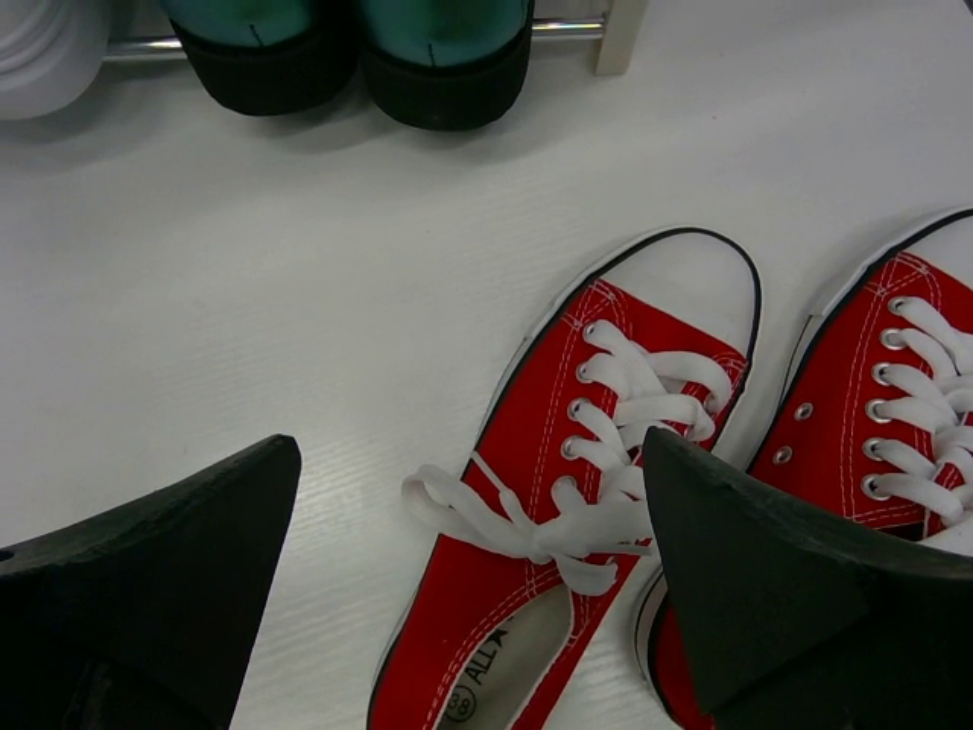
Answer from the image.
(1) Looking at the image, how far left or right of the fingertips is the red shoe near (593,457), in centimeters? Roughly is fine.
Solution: Right 4 centimeters
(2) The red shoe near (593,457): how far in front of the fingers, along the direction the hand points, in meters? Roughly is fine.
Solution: 0.03 meters
